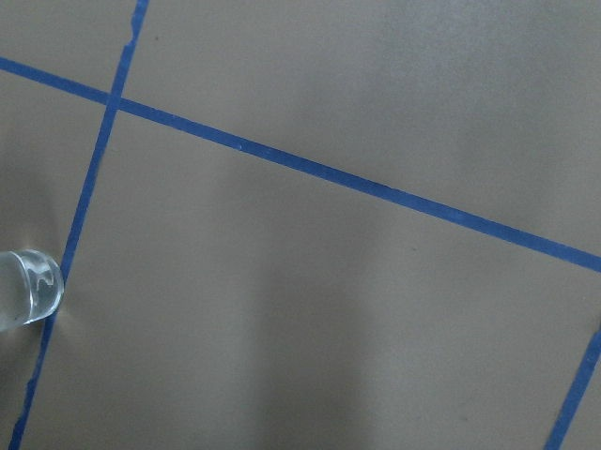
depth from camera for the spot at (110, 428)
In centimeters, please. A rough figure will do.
37cm

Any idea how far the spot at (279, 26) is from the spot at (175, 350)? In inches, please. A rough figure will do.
11in

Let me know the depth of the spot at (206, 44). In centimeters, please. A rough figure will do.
34cm

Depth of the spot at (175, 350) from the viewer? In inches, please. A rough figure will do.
14in

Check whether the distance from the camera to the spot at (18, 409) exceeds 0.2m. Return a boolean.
true

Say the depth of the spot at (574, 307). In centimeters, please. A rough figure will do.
30cm

